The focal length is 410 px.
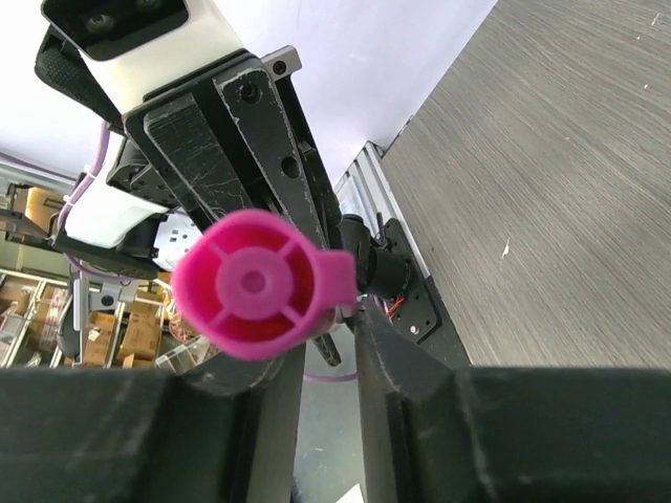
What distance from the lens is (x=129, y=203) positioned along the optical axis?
1.268ft

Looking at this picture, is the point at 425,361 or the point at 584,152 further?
the point at 584,152

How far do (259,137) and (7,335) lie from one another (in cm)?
417.0

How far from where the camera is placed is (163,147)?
0.514ft

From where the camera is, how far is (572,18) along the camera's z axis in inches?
17.43

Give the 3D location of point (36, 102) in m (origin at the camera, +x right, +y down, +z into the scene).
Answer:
(-0.462, -0.229, 0.623)

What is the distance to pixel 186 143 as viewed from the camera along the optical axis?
158 mm

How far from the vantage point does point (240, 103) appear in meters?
0.158

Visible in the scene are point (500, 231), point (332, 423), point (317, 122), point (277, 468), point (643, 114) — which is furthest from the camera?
point (317, 122)

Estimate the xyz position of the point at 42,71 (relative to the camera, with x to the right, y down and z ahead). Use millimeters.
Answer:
(-143, -87, 197)

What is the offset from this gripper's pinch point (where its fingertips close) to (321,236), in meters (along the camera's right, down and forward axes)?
(-0.004, -0.024, 0.022)

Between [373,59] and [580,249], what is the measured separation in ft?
1.490

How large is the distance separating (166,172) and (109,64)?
4.5cm

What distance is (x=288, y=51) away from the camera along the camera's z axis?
16.9cm

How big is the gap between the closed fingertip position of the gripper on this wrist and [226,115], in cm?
8.5

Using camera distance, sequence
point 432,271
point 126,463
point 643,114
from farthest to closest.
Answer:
point 432,271 → point 643,114 → point 126,463

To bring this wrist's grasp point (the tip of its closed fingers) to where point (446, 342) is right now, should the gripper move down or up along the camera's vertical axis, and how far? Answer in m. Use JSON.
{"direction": "down", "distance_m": 0.086}

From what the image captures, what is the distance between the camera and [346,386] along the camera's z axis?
59.4 centimetres

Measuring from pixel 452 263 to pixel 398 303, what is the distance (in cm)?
9.1

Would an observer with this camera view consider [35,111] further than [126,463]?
Yes

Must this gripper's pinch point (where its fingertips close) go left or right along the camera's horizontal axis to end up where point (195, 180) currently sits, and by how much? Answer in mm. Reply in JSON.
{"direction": "left", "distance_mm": 54}

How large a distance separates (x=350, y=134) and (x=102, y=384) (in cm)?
75.6

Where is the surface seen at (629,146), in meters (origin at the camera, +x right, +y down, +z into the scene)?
(0.254, -0.091, 0.353)

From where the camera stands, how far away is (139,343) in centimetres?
332.5

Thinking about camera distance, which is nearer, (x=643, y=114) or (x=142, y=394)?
(x=142, y=394)

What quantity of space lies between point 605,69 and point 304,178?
381mm

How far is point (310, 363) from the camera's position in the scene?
69.7 centimetres
